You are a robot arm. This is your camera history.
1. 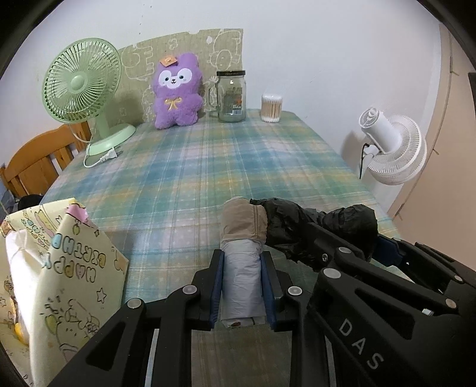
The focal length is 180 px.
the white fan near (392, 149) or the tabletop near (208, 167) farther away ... the white fan
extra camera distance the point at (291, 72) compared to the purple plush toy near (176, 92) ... 6.8 cm
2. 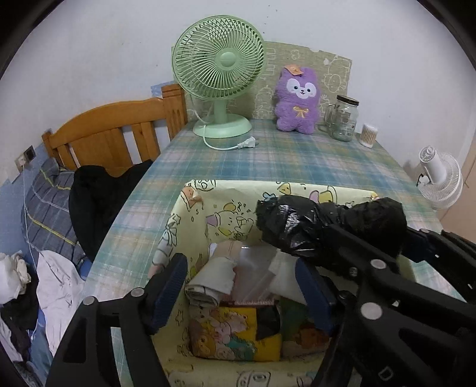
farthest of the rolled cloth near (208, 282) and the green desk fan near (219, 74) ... the green desk fan
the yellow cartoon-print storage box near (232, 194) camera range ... 16.1 cm
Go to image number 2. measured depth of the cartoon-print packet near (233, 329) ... 11.2 cm
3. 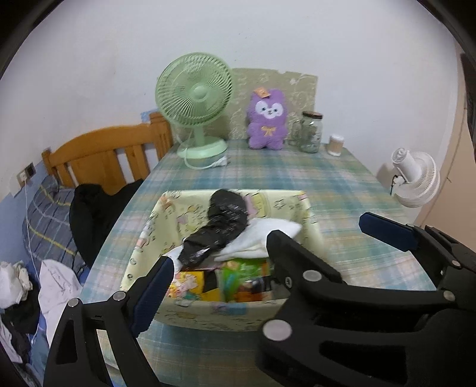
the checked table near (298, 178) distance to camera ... 44.8 cm
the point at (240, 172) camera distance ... 47.0 cm
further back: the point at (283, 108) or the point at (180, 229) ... the point at (283, 108)
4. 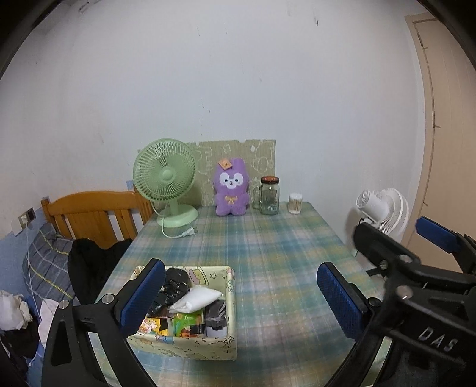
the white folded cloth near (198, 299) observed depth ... 25.4 cm
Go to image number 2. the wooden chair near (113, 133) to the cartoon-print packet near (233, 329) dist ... 80.1 cm
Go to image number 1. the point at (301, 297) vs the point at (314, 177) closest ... the point at (301, 297)
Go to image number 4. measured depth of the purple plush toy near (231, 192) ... 68.0 cm
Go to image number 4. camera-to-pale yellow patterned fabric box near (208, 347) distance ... 19.5 cm
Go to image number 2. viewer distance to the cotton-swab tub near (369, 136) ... 44.5 cm
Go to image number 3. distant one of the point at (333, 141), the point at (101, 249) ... the point at (333, 141)
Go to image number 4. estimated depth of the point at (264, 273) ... 43.0 cm
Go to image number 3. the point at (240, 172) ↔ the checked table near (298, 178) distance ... 14.9 cm
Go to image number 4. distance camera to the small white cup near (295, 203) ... 69.0 cm
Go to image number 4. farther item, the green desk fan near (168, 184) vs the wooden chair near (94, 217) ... the wooden chair
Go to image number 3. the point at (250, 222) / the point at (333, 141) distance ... 53.5 cm
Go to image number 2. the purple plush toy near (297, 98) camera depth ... 42.7 cm
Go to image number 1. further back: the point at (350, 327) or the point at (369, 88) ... the point at (369, 88)
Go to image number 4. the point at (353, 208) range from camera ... 85.6 cm
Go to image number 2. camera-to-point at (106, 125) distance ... 54.3 cm
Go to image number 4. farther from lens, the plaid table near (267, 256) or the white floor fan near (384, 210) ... the white floor fan
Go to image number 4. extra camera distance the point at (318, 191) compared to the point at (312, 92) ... 19.3 cm
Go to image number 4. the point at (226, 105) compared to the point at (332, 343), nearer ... the point at (332, 343)
